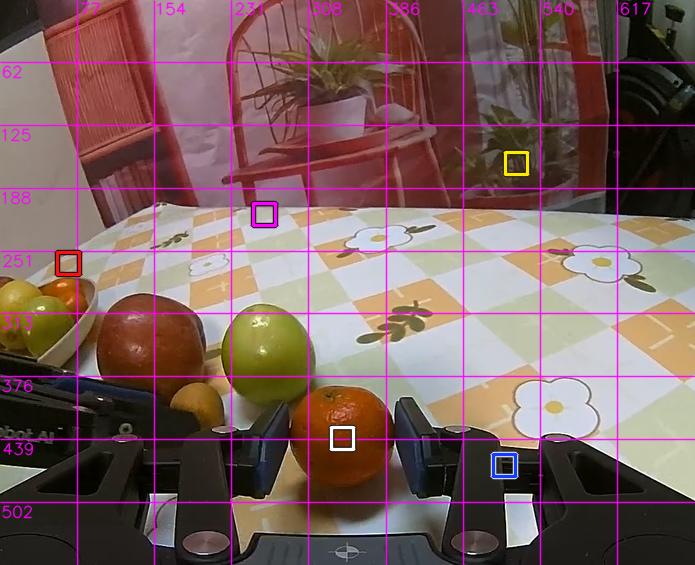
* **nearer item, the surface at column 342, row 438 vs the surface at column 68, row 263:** The surface at column 342, row 438
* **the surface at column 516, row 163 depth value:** 101.0 cm
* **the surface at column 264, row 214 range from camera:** 50.1 cm
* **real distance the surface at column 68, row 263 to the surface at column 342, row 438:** 53.4 cm
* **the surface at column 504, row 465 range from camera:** 8.4 cm
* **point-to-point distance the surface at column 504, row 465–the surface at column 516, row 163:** 104.8 cm
